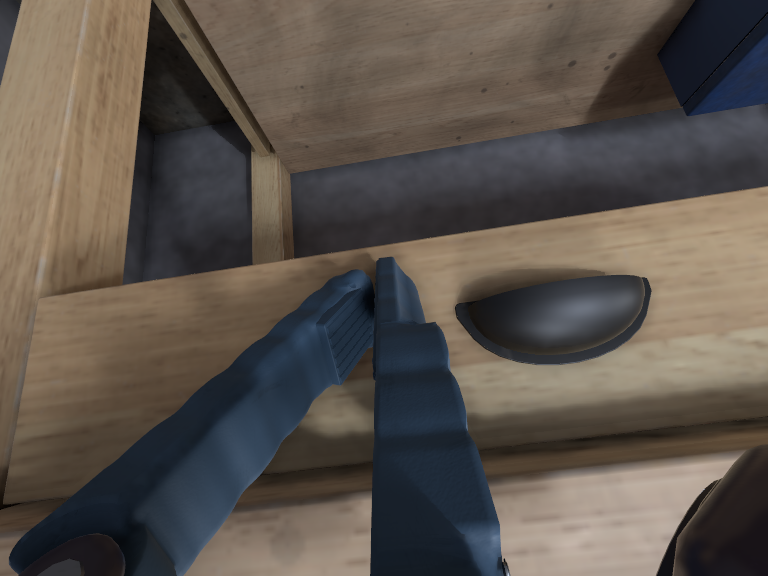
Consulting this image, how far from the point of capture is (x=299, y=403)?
131 mm

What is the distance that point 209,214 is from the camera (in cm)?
92.4

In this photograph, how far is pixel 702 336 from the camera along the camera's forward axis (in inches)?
7.13

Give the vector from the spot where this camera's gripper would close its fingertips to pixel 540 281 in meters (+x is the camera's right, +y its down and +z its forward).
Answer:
(0.090, -0.004, 0.004)

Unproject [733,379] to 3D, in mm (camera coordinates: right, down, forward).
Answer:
(172, 45, 174)

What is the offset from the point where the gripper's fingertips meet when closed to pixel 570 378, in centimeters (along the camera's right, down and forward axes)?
(9.8, 4.6, -1.2)

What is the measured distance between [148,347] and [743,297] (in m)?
0.33

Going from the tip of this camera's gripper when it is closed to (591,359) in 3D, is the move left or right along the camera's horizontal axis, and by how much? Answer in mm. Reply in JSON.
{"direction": "right", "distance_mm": 110}

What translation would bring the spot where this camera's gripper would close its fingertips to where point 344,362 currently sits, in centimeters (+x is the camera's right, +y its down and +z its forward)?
(-1.4, 3.1, -4.4)

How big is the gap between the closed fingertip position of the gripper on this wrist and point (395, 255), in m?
0.03

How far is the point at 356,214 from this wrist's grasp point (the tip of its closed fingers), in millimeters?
714

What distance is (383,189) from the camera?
89.3cm

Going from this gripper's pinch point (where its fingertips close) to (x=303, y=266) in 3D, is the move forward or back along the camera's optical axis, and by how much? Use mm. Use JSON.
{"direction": "forward", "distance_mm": 21}

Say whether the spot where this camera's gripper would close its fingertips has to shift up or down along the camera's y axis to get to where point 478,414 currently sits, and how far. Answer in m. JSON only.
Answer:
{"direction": "down", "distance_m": 0.065}

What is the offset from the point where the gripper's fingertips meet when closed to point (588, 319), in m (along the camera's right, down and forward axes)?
(0.099, 0.015, -0.027)

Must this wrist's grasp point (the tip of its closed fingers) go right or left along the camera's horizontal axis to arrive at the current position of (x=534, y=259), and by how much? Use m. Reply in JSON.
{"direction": "right", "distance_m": 0.088}

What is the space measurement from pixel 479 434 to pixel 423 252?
0.10 m

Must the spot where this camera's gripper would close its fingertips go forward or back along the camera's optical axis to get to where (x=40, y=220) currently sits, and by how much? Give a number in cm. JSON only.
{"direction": "forward", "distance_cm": 6.0}

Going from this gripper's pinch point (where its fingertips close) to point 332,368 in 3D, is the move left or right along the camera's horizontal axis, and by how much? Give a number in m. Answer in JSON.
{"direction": "left", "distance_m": 0.019}

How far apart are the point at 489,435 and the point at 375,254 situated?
116 mm
